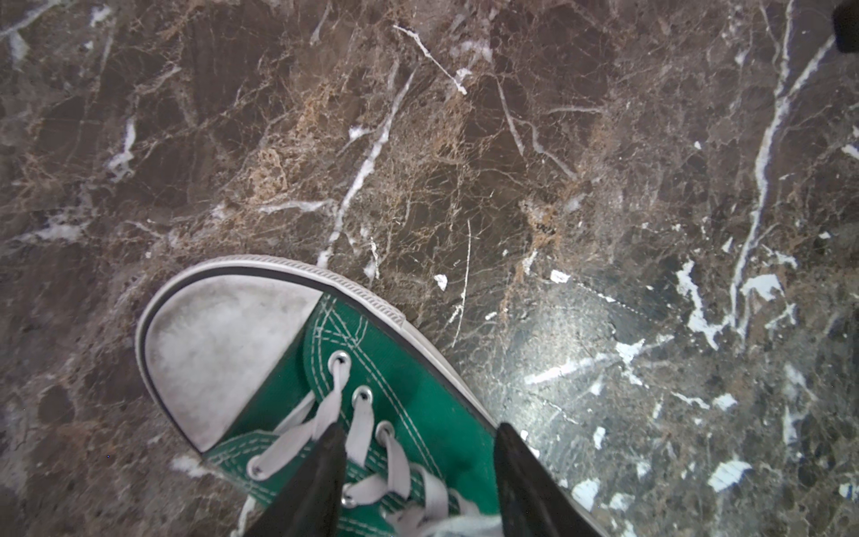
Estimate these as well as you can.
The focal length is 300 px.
Would you disagree or agree that, from the camera's view, the shoe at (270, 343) is not on the gripper's right?
agree
With the camera held level facing north, which way from centre lies the shoe, west or east?
west
Between saying the scuffed white toe cap at (222, 332) is on the photo's right and saying it is on the photo's left, which is the mistake, the first or the second?
the first
